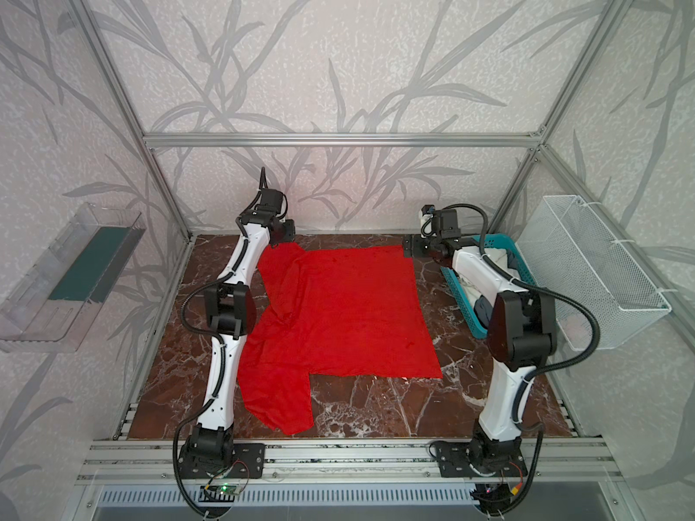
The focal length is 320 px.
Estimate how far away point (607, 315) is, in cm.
62.7
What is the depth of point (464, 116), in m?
0.948
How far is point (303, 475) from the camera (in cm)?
73.9
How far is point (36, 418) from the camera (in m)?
0.635
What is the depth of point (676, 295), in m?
0.614
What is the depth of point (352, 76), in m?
0.858
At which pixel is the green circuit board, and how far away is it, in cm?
(208, 493), 72.6 cm
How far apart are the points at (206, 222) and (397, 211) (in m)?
0.741
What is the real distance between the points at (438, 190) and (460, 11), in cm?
52.6
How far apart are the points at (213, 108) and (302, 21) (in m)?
0.335
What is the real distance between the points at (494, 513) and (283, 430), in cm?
49.4
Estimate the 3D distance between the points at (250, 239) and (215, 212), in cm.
54.3
